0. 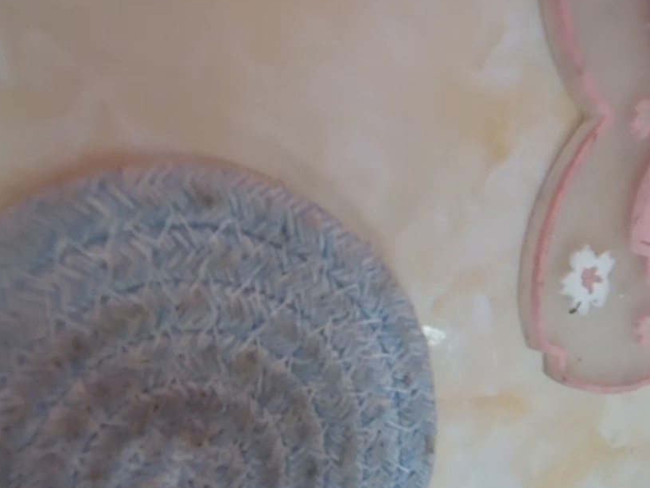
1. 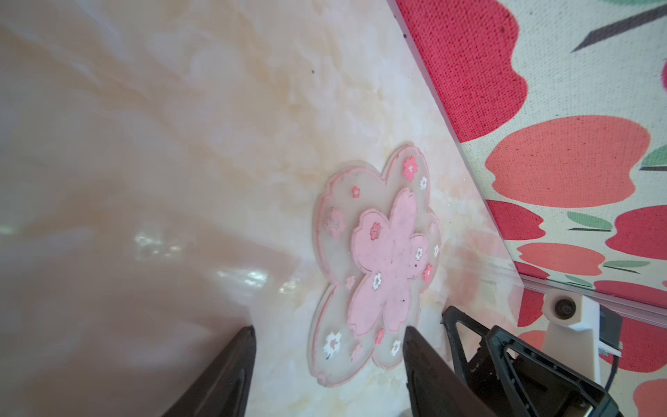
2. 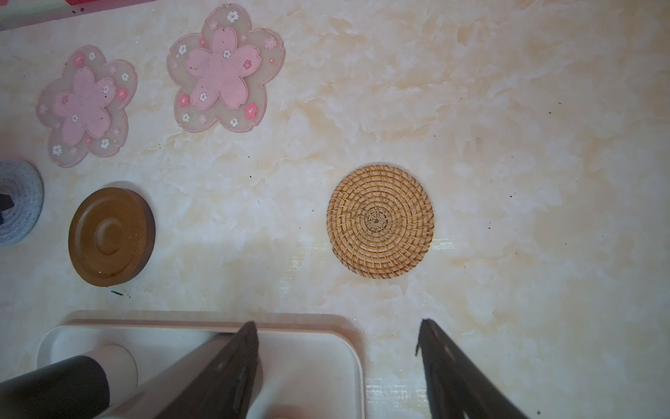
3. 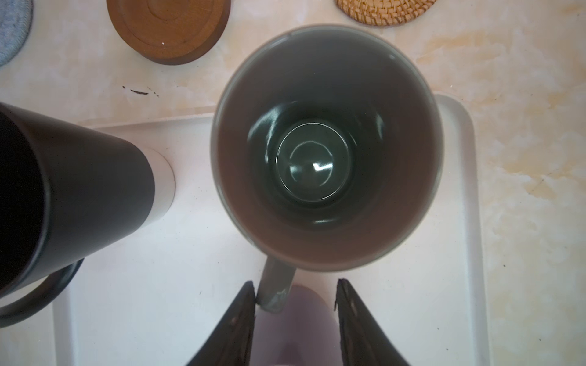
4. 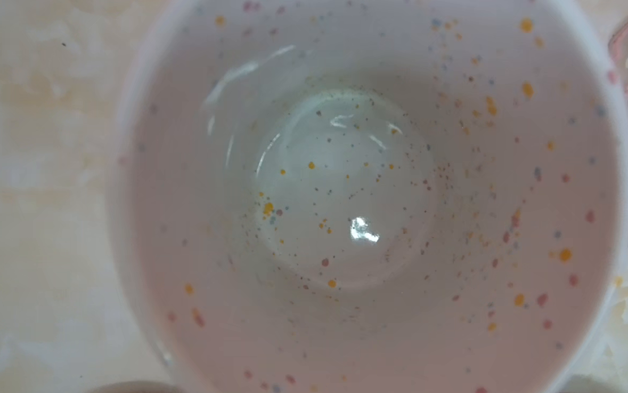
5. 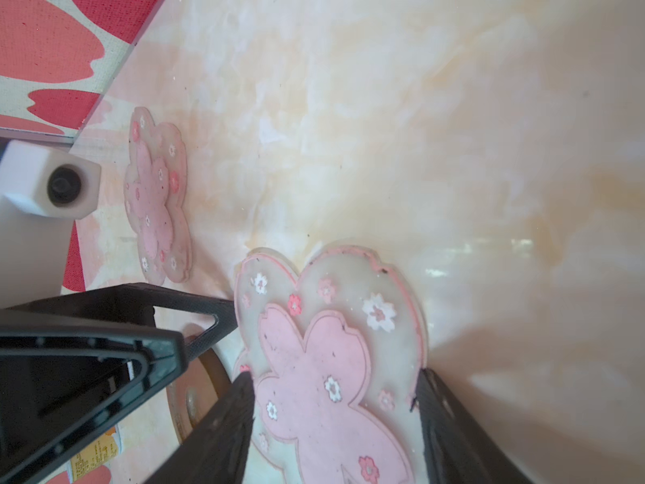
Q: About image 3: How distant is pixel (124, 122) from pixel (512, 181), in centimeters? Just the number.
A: 35.0
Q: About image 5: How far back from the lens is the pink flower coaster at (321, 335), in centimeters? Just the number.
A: 13.0
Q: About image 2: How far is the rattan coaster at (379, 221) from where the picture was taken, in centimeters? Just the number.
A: 23.8
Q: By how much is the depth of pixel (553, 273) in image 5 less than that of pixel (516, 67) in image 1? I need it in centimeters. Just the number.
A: 12.2
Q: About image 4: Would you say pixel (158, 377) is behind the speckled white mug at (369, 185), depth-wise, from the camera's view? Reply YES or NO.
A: YES
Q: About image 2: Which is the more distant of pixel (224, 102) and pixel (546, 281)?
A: pixel (224, 102)
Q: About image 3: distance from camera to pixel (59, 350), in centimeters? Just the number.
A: 19.1
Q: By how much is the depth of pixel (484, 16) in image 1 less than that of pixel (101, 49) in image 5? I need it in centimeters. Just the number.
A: 14.1
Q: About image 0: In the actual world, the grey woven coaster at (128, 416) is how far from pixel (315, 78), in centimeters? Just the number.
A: 6.1
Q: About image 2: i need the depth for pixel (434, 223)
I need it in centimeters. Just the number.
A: 23.5
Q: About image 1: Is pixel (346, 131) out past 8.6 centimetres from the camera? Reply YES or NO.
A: YES
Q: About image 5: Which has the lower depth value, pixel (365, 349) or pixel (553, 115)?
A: pixel (553, 115)
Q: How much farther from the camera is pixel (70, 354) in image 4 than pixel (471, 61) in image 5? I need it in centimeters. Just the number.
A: 8.7
